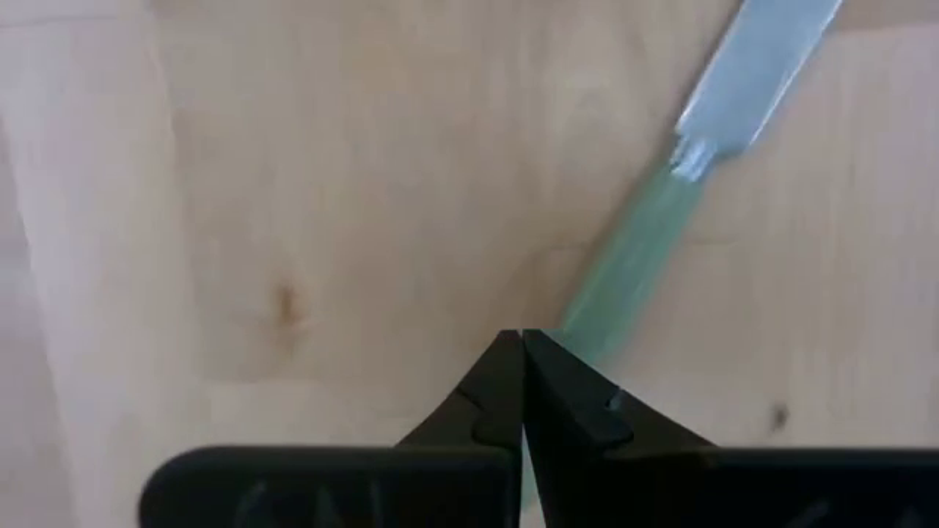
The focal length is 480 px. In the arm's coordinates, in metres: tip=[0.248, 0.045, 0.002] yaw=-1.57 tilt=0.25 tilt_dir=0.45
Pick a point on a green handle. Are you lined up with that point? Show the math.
Green handle: at (605, 308)
Spot straight below the gripper: (522, 330)
Gap right in the image ≈ 0.020 m
Gap up in the image ≈ 0.006 m
Image right, in the arm's axes = (cos(yaw), sin(yaw)) = (cos(-1.57), sin(-1.57)) = (0.001, -1.000)
Image up, in the arm's axes = (-sin(yaw), cos(yaw)) = (1.000, 0.001)
Move = gap right × image right + gap up × image up = 0.020 × (0.001, -1.000) + 0.006 × (1.000, 0.001) = (0.006, -0.020) m
Target = tip + move = (0.248, 0.045) + (0.006, -0.020) = (0.254, 0.025) m
Distance to move = √(0.006² + (-0.020)²) = 0.021 m
Lined up (within 0.02 m)? 0.021 ≥ 0.02, so no
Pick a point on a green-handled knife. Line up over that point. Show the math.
Green-handled knife: at (778, 27)
Spot straight below the gripper: (522, 330)
Gap right in the image ≈ 0.057 m
Gap up in the image ≈ 0.072 m
Image right, in the arm's axes = (cos(yaw), sin(yaw)) = (cos(-1.57), sin(-1.57)) = (0.001, -1.000)
Image up, in the arm's axes = (-sin(yaw), cos(yaw)) = (1.000, 0.001)
Move = gap right × image right + gap up × image up = 0.057 × (0.001, -1.000) + 0.072 × (1.000, 0.001) = (0.072, -0.057) m
Target = tip + move = (0.248, 0.045) + (0.072, -0.057) = (0.320, -0.012) m
Distance to move = √(0.072² + (-0.057)²) = 0.092 m
Lined up before moving (within 0.02 m)? 0.092 ≥ 0.02, so no
